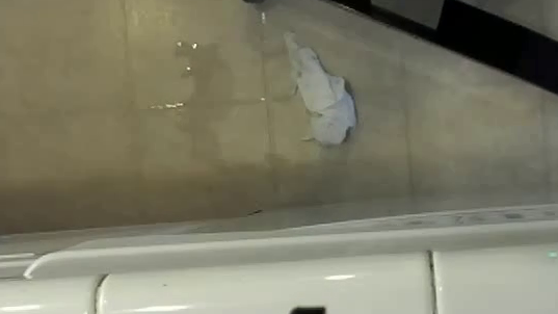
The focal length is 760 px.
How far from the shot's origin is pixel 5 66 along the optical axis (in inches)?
57.57

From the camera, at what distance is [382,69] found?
1.353 metres

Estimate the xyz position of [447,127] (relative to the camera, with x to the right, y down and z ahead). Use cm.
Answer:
(30.1, -5.4, 134.3)

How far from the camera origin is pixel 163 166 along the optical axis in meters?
1.425

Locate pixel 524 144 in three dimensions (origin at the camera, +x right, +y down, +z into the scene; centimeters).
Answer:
(43.8, -2.5, 132.6)

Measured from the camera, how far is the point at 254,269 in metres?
0.364

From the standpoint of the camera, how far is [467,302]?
1.116ft

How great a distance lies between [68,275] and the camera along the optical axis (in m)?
0.396

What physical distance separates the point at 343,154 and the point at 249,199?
189 mm

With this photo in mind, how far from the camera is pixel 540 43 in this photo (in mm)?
1212

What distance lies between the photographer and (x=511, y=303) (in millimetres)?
337

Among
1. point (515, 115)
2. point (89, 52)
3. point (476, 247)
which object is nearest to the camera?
point (476, 247)

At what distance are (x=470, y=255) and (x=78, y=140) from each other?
3.899ft

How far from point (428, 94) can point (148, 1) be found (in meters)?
0.514

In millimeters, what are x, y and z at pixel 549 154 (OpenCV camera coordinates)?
(484, -7, 1321)

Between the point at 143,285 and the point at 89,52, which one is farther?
the point at 89,52

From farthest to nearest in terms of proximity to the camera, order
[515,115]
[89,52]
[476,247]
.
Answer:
[89,52] → [515,115] → [476,247]

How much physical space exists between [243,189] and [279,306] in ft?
3.443

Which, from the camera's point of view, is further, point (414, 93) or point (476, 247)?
point (414, 93)

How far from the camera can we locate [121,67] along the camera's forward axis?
1428mm

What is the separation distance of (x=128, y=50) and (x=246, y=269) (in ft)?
3.648

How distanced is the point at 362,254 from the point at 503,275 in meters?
0.068
